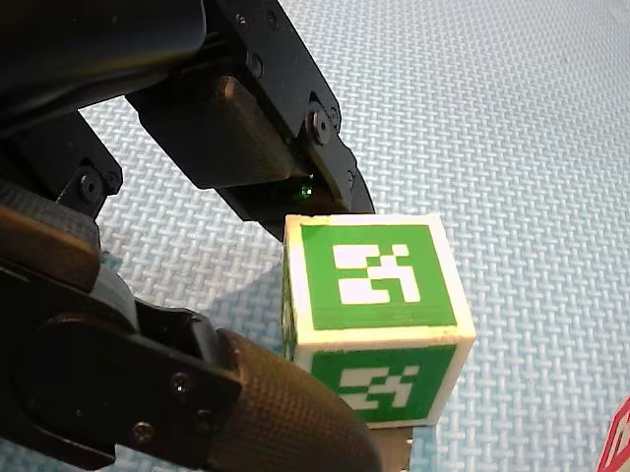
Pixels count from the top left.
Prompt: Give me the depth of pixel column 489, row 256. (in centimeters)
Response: 20.7 cm

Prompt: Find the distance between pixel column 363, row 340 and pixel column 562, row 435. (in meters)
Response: 0.078 m

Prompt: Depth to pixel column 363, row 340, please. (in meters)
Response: 0.128 m

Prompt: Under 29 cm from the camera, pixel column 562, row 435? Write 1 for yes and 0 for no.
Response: 1

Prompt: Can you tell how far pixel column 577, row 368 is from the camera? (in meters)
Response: 0.177 m

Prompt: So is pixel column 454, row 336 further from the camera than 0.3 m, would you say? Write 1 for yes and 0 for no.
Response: 0

